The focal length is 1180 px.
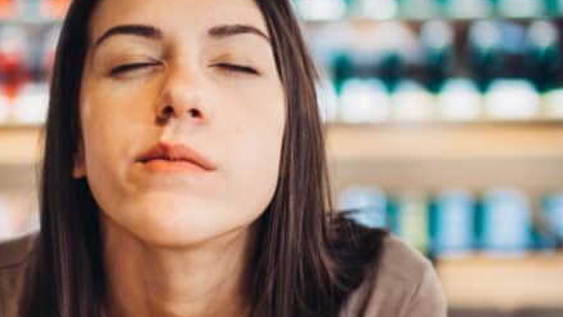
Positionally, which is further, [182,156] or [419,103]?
[419,103]

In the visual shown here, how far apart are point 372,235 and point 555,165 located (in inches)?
141

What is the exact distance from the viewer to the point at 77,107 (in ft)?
3.68

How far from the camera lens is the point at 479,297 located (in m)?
3.34

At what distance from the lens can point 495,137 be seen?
4.75 meters

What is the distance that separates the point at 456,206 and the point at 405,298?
7.80 ft

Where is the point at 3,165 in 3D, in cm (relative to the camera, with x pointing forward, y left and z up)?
(445, 106, -3)

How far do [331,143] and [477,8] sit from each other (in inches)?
30.5

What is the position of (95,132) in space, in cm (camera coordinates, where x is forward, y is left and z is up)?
(100, 16, 2)

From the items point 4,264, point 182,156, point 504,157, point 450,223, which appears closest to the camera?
point 182,156

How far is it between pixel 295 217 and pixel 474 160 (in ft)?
11.6

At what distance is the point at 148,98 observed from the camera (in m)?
1.00

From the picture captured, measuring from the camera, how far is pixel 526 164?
4.63m

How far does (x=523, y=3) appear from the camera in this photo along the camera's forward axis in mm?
4711

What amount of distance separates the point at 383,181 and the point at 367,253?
3467 mm

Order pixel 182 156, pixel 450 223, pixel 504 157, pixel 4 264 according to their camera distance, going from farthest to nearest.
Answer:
pixel 504 157 > pixel 450 223 > pixel 4 264 > pixel 182 156

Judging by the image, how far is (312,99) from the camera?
3.71 feet

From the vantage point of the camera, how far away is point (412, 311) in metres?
1.15

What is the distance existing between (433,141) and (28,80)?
1618 millimetres

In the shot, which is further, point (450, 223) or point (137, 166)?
point (450, 223)

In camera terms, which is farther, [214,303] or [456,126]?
[456,126]

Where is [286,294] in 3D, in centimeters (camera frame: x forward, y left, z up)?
(112, 0, -13)

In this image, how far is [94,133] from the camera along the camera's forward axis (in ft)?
3.30
